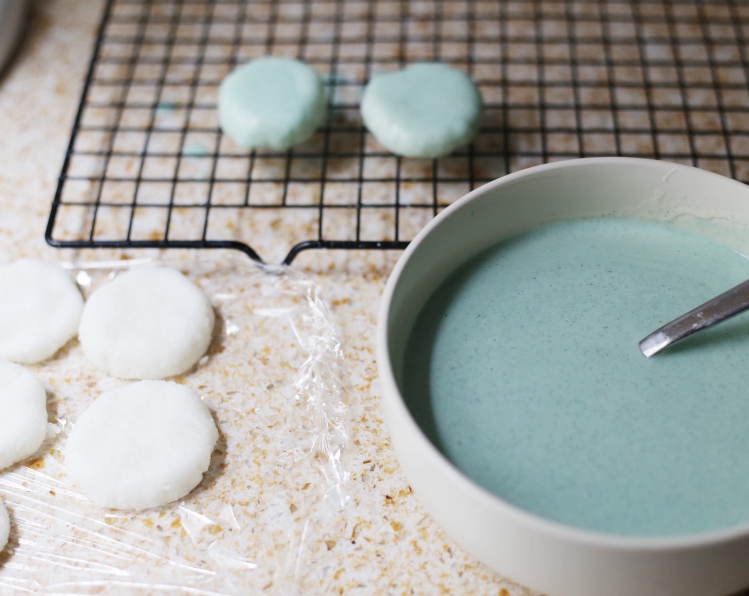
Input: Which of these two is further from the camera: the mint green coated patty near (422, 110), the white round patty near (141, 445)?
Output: the mint green coated patty
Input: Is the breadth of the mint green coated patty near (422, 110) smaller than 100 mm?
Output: yes
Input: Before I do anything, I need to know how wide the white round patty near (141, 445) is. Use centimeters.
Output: 4.9 cm
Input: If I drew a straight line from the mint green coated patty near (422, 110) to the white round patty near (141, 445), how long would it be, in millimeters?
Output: 169 mm
